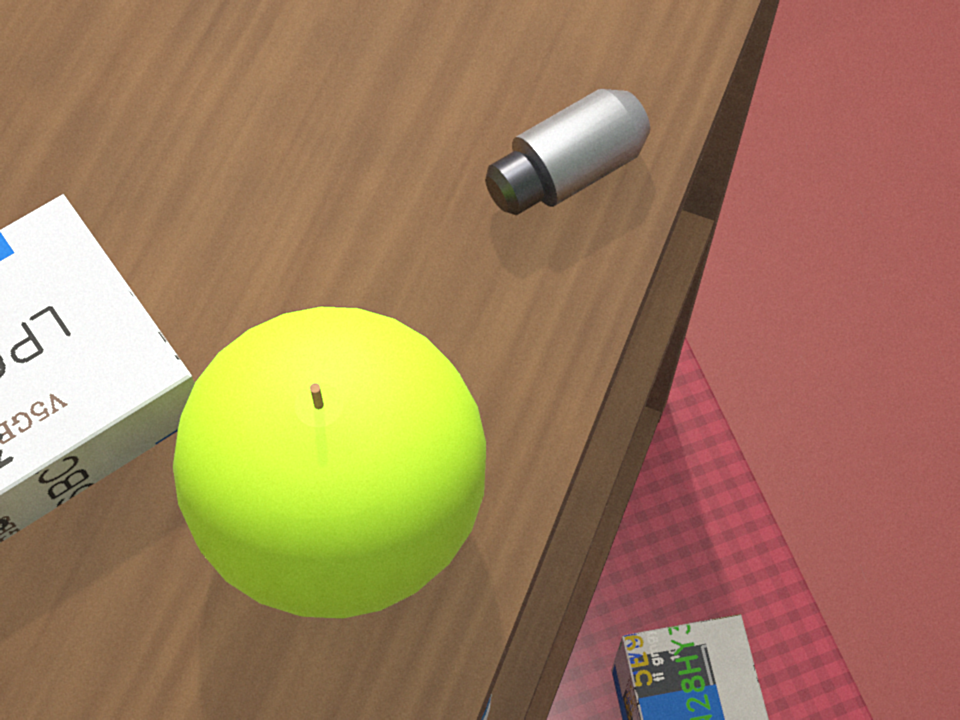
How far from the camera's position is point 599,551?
3.040 ft

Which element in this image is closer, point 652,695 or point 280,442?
point 280,442

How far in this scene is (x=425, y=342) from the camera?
40.3cm

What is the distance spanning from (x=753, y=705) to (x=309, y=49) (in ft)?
1.54

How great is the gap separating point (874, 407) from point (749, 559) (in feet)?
2.66

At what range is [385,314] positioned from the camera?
46.9 centimetres

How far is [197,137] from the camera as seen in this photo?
1.624 feet

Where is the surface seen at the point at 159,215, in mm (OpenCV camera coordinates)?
(-99, -45, 483)

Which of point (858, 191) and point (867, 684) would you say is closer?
point (867, 684)

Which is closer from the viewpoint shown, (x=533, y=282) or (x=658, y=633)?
(x=533, y=282)

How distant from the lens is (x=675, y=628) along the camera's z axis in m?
0.84

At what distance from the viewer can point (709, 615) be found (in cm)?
92.7

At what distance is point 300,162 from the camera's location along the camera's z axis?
0.49 metres

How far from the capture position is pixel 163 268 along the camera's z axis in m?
0.47

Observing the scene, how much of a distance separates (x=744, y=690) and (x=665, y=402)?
20.1 centimetres

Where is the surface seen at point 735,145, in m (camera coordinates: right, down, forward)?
(0.113, -0.095, 0.693)

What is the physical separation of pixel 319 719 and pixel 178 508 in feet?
0.24
